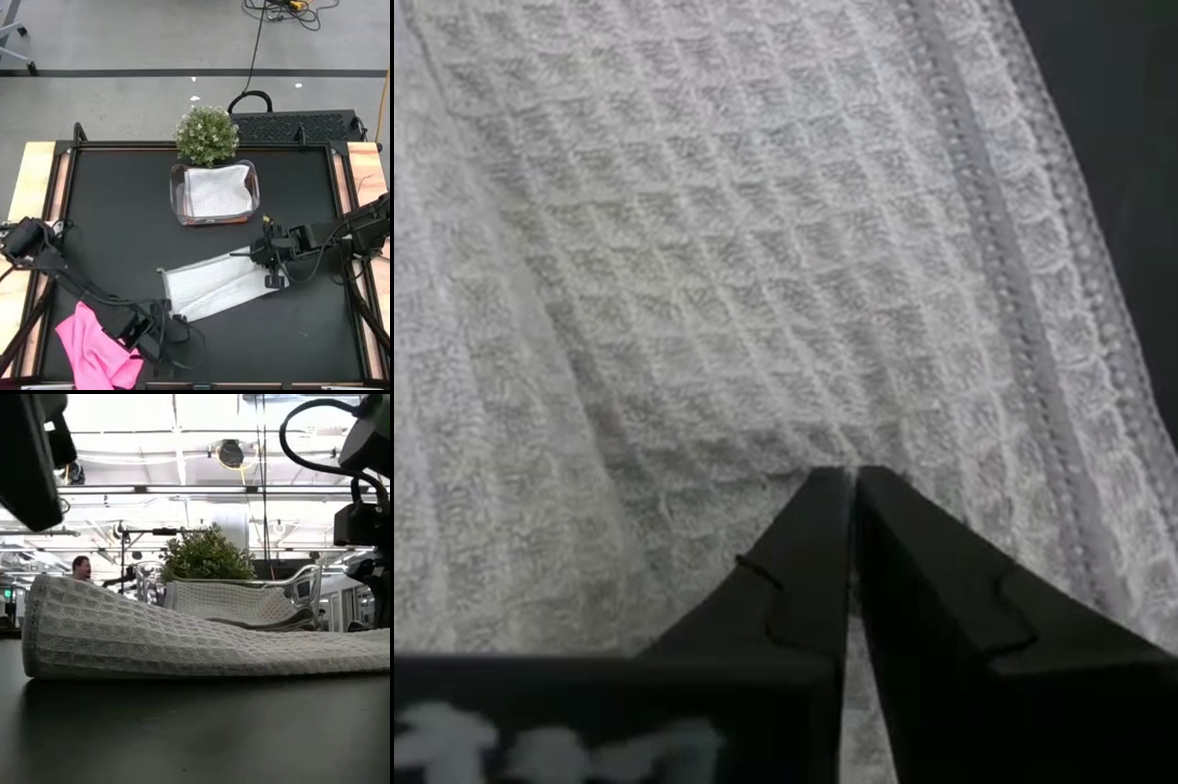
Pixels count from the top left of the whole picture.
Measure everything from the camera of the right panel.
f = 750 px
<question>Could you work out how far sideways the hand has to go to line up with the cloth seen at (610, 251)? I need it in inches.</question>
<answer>left 1.3 in</answer>
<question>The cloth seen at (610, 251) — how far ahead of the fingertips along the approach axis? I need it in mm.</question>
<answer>around 8 mm</answer>
